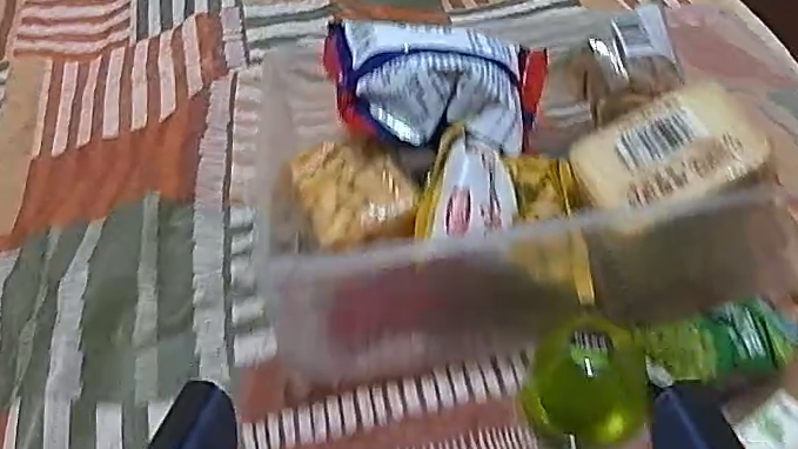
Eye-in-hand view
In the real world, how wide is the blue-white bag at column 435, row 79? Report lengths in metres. about 0.085 m
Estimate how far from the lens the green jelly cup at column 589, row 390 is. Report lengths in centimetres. about 24.5 cm
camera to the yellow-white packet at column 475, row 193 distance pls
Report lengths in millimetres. about 269 mm
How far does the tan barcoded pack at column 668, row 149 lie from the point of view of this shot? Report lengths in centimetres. about 27.7 cm
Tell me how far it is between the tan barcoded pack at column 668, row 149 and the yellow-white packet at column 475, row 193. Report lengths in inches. about 3.1 in
